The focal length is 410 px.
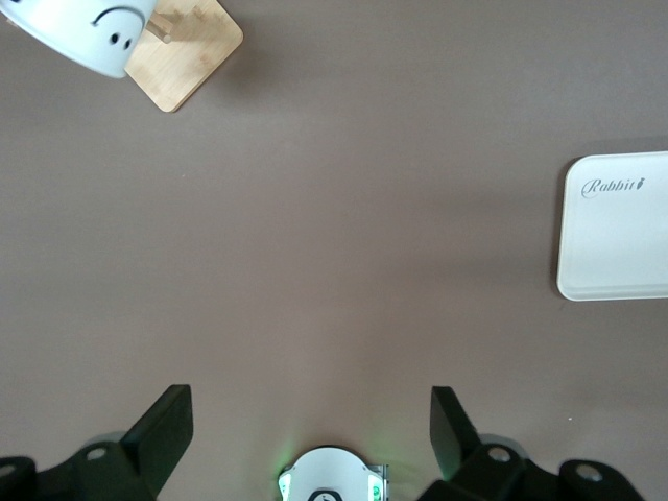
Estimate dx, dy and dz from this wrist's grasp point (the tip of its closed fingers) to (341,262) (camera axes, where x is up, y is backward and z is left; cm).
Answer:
(5.0, -47.4, -1.7)

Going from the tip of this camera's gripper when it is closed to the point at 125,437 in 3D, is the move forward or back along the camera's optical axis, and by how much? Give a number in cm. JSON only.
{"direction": "back", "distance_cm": 4.9}

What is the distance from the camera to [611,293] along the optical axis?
626 millimetres

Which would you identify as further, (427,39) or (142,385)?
(142,385)

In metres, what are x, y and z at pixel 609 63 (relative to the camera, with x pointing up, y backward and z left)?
(0.263, -0.551, -0.373)

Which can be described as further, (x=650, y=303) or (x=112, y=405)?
(x=112, y=405)

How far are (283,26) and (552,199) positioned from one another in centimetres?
46.2

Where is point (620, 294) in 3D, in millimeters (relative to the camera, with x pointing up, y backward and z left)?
(-62, -626, -442)

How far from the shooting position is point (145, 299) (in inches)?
26.31

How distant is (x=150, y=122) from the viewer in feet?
1.959

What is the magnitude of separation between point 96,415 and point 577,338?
84.8 cm

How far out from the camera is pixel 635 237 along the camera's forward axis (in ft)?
1.984

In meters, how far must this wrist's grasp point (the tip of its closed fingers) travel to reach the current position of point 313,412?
0.587

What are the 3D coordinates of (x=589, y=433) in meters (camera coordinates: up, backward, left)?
(-0.311, -0.697, -0.438)

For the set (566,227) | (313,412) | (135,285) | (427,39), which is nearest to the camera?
(427,39)

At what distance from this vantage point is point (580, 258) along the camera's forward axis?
614mm

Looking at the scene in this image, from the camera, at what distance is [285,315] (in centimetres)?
66.5

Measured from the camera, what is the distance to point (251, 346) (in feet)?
2.238

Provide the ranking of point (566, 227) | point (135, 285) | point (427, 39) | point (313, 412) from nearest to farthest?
1. point (427, 39)
2. point (566, 227)
3. point (135, 285)
4. point (313, 412)

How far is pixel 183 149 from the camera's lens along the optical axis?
605 millimetres

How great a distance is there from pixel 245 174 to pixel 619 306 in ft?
2.036

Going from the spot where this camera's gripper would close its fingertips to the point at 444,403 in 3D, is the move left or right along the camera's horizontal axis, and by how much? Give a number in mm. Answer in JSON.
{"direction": "right", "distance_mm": 46}

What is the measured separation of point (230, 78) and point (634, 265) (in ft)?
2.188

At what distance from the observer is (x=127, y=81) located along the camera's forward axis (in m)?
0.584

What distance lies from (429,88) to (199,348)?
550 millimetres

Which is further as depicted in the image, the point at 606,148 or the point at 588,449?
the point at 588,449

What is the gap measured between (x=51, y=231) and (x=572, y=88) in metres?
0.817
